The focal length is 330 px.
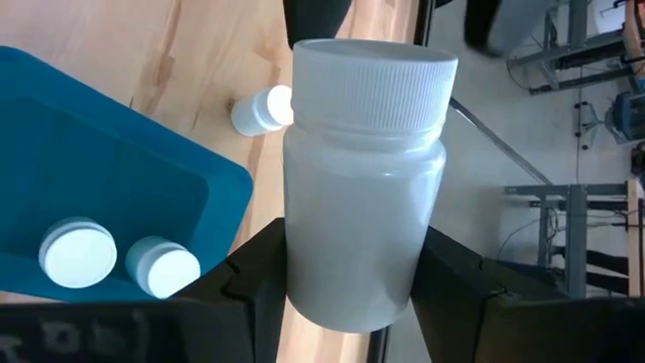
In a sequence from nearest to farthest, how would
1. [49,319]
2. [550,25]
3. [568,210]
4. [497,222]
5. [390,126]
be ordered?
[49,319] → [390,126] → [568,210] → [497,222] → [550,25]

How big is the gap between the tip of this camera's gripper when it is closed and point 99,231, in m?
0.177

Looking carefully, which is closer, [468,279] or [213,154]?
[468,279]

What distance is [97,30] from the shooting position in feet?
0.872

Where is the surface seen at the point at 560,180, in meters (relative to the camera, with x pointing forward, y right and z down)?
(3.798, 2.818, 0.023)

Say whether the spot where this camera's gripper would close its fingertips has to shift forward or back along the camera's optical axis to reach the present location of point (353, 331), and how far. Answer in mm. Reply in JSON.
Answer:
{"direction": "back", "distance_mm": 27}

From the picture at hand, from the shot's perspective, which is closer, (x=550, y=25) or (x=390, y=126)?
(x=390, y=126)

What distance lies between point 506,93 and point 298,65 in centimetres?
340.8

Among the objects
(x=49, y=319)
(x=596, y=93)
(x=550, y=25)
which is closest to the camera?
(x=49, y=319)

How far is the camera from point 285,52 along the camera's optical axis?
0.385 m

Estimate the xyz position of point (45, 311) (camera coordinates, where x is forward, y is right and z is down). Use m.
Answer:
(0.034, -0.028, 0.014)

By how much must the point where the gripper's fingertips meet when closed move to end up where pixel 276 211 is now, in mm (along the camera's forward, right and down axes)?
(261, -59, 18)

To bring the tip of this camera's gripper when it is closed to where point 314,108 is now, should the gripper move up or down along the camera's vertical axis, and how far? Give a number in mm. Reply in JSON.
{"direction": "up", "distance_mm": 32}

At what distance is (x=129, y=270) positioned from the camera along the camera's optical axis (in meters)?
0.263

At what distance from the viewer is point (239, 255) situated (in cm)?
7.6

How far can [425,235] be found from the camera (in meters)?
0.087

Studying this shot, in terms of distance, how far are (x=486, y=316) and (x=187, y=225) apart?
0.292m

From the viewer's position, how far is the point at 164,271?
0.225 m

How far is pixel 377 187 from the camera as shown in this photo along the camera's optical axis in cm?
6.3

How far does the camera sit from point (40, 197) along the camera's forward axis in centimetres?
24.0

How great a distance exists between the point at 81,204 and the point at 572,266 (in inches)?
105.53

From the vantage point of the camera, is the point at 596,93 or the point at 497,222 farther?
the point at 596,93

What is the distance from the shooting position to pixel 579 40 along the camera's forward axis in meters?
2.652

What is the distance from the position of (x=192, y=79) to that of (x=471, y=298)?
31.6cm

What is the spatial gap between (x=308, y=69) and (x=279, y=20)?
1.193ft

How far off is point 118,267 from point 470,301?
288 millimetres

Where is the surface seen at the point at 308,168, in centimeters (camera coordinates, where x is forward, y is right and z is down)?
(6.6, -0.2, -0.2)
